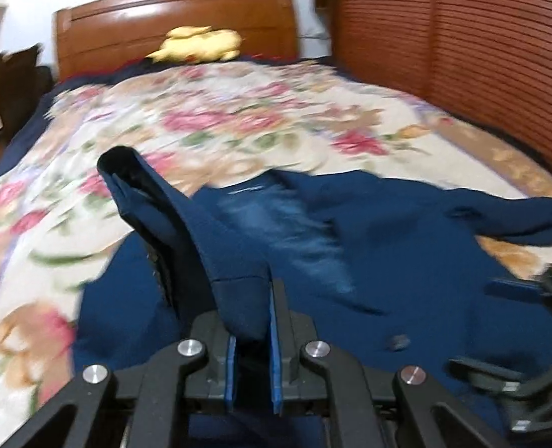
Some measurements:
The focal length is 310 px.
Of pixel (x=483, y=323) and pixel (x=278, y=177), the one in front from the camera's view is pixel (x=483, y=323).
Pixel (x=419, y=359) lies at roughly 260 mm from the camera.
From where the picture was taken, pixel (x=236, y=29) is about 1540 mm away.
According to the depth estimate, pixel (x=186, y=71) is 1315 mm from the camera.
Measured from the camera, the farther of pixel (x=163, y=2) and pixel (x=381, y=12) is pixel (x=163, y=2).
